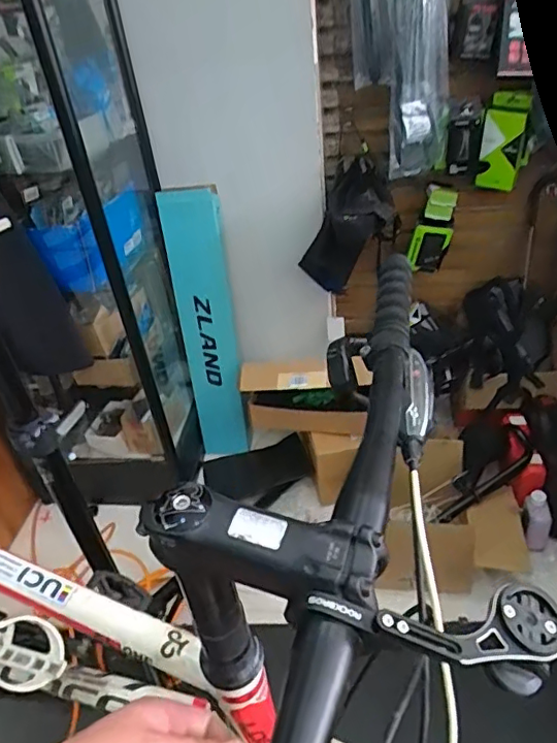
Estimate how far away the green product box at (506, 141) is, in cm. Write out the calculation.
Opposite edges: (513, 90), (497, 191)
Physical size ≈ 26.1 cm
Size in the image = sqrt((513 - 497)^2 + (191 - 90)^2) = 102 px
Focal length ≈ 570 px
Distance from the camera = focal length * physical size / size in the image = 570 * 26.1 / 102 = 145.9 cm
